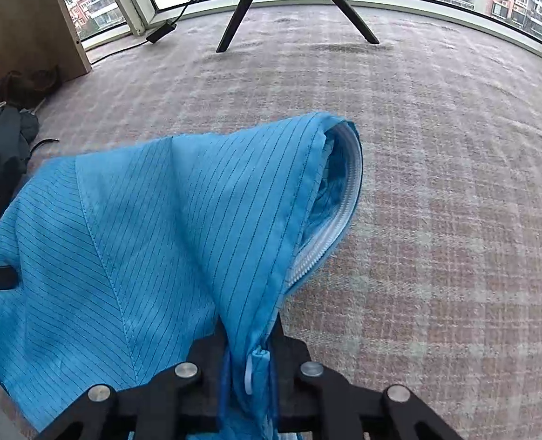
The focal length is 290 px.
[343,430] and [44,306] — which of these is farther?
[44,306]

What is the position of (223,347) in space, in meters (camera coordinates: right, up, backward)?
(-0.016, -0.044, -0.091)

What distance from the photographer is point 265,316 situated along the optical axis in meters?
0.092

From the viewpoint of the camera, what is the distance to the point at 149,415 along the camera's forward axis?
0.182ft

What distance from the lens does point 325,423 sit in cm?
5.5

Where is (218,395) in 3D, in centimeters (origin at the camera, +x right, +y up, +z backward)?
(-1.4, -5.0, -7.1)

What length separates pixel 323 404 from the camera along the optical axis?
61 millimetres

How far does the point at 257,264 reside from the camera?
9.9cm

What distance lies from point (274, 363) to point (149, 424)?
44 mm

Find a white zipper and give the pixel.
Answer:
(334, 218)

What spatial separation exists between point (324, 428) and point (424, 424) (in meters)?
0.028

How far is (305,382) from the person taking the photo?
0.232 feet

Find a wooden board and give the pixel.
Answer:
(15, 18)

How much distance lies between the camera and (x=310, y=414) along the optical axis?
0.063 metres

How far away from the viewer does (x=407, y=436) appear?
0.049 m

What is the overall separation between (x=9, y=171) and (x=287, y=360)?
46.0 centimetres

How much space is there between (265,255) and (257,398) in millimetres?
50
